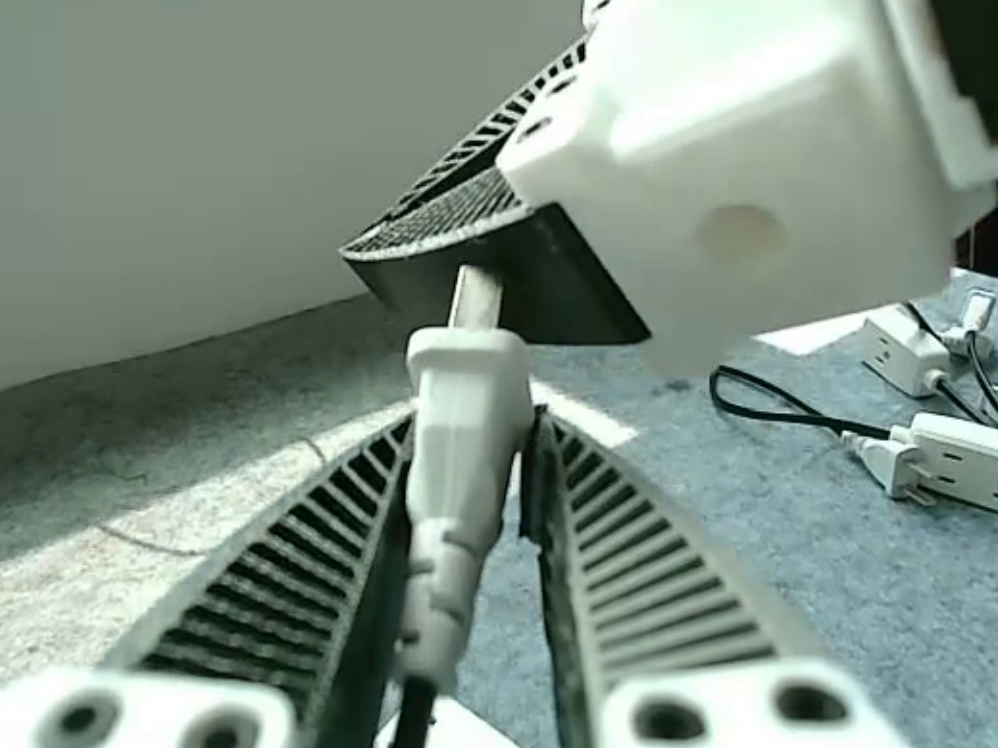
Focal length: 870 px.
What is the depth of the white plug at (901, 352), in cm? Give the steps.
Physical size ≈ 3.6 cm
Edge pixels: (882, 376), (920, 330)
Size in the image = sqrt((920 - 882)^2 + (376 - 330)^2) = 60 px
Depth = focal length * physical size / size in the image = 870 * 3.6 / 60 = 52.2 cm
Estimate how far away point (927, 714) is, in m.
0.296
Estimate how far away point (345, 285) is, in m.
0.581
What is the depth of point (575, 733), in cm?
7.7
